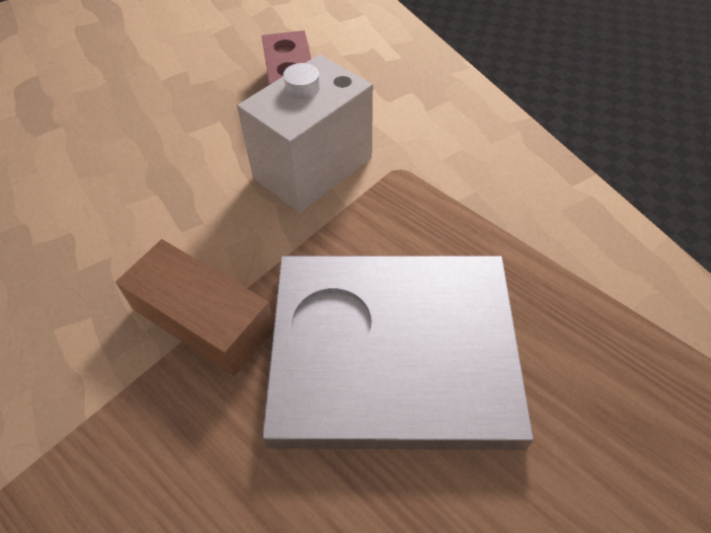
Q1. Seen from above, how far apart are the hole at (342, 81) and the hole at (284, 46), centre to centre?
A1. 12.0cm

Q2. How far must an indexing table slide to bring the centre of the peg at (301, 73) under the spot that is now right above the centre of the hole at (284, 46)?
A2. 11.6cm

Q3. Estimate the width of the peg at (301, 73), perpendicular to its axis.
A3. 2.7cm

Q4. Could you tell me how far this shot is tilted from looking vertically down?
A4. 36°

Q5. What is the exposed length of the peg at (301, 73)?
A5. 1.3cm

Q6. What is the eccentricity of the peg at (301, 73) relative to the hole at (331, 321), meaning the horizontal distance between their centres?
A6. 17.8cm

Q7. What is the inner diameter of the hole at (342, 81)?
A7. 1.5cm

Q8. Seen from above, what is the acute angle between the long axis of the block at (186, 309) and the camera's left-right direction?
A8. 33°

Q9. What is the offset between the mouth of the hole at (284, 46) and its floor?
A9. 0.8cm

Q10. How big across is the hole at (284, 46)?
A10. 2.1cm

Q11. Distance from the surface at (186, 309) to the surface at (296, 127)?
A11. 15.4cm

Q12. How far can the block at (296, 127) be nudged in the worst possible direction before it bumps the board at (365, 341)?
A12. 5.9cm

